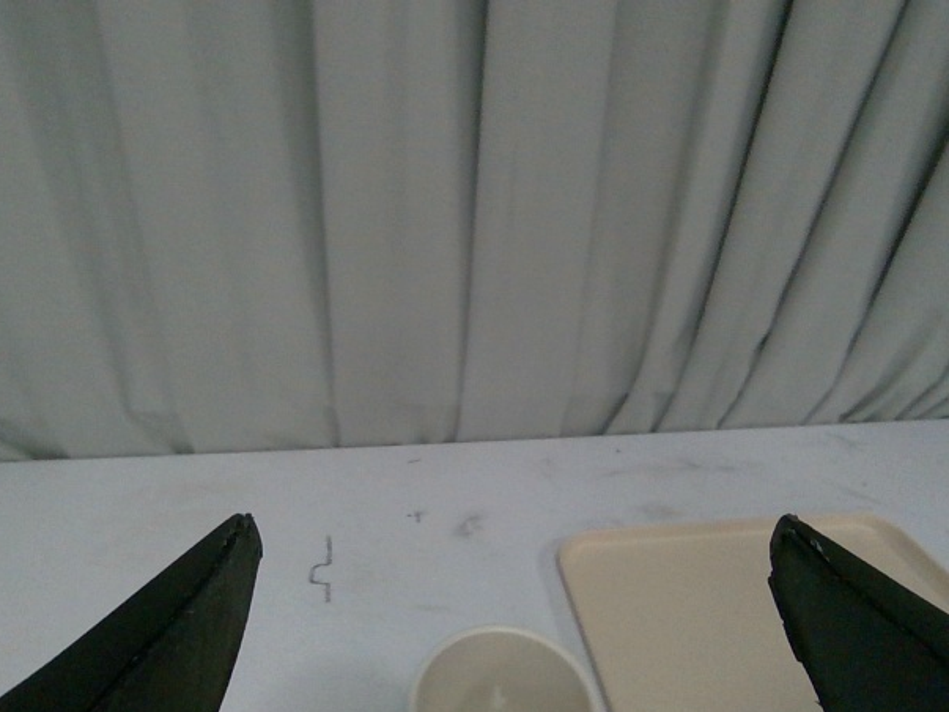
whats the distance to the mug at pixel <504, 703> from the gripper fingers Around 318 millimetres, I'd say.
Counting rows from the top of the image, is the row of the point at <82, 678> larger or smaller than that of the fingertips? The row number is larger for the point at <82, 678>.
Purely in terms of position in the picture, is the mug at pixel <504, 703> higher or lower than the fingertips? In the picture, the mug at pixel <504, 703> appears lower than the fingertips.
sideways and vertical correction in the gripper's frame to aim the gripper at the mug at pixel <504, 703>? It's 27 millimetres right and 279 millimetres down in the gripper's frame.
